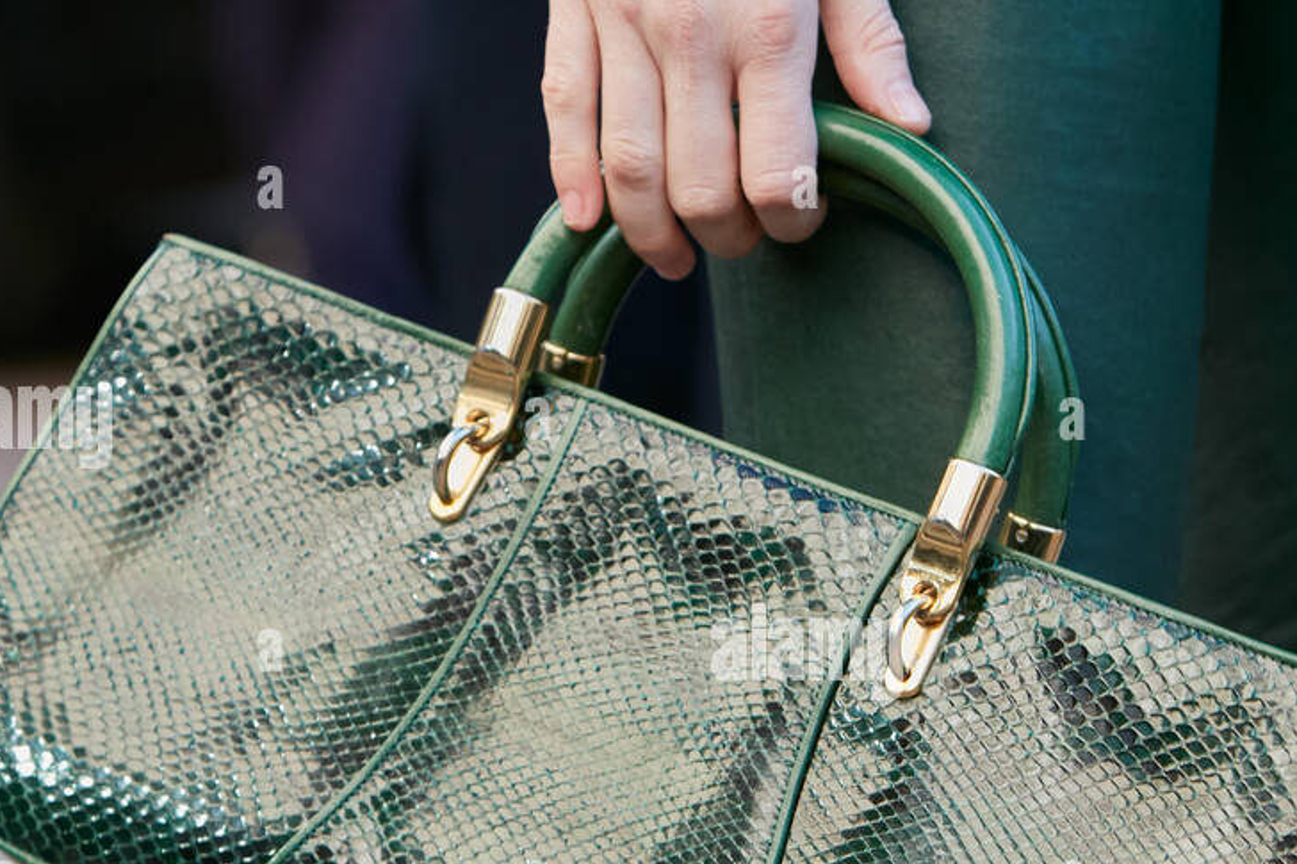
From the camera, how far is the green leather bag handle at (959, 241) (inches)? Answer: 43.6 inches from the camera.
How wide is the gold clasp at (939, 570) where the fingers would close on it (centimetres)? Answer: About 1.8 centimetres across.
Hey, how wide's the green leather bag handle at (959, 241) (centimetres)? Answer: Just about 15.1 centimetres.
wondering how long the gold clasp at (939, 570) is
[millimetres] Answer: My estimate is 69 millimetres.
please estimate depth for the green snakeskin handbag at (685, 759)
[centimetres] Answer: About 114.6 centimetres.
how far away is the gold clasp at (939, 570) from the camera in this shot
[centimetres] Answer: Maybe 112.3 centimetres.
